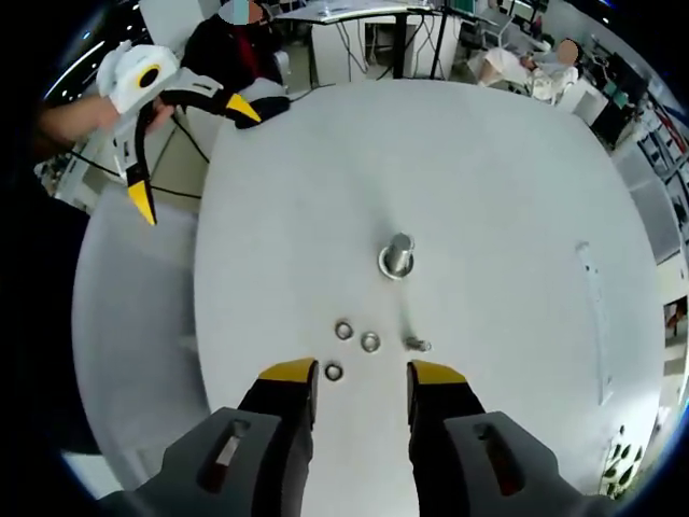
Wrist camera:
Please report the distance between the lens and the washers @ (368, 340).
221 mm
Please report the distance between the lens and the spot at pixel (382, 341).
220 mm
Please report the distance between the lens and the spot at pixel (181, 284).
252 mm
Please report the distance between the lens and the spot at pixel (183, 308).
246 mm
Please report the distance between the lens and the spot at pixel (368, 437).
187 mm
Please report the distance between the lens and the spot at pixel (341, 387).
207 mm
